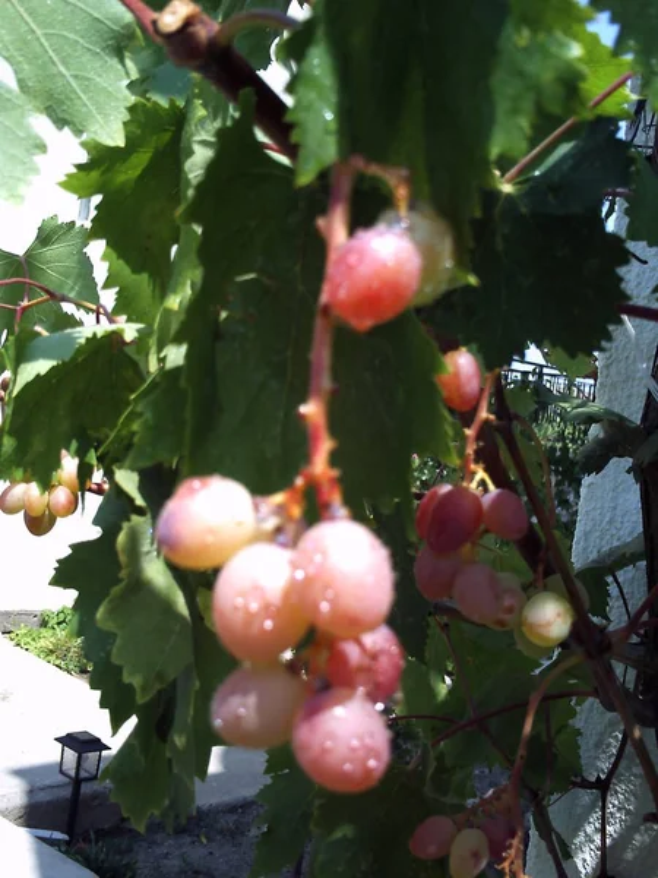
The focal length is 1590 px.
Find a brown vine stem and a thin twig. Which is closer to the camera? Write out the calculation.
Brown vine stem: at (323, 356), depth ≈ 29.5 cm
Thin twig: at (563, 130), depth ≈ 47.5 cm
Depths: 29.5 < 47.5
Closer to the camera: brown vine stem
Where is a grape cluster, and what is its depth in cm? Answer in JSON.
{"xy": [287, 616], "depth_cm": 29.2}
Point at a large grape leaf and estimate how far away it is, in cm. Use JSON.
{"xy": [278, 343], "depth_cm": 41.2}
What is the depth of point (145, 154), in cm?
52.3
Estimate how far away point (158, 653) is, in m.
0.468
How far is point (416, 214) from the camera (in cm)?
34.0
